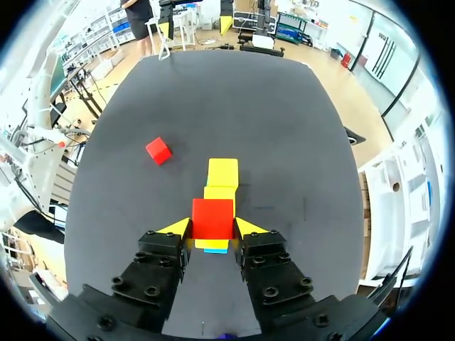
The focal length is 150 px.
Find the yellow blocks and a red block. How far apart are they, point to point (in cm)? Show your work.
Yellow blocks: pixel (222, 172), depth ≈ 16.8 cm
Red block: pixel (212, 217), depth ≈ 10.9 cm
Difference across the image ≈ 3.3 cm
Depth difference = 16.8 - 10.9 = 5.9 cm
Straight-line distance = √(difference across the image² + depth difference²) = √(3.3² + 5.9²) = 6.8 cm
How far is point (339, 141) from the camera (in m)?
0.26
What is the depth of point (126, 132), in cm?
28.3
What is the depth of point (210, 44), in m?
2.04
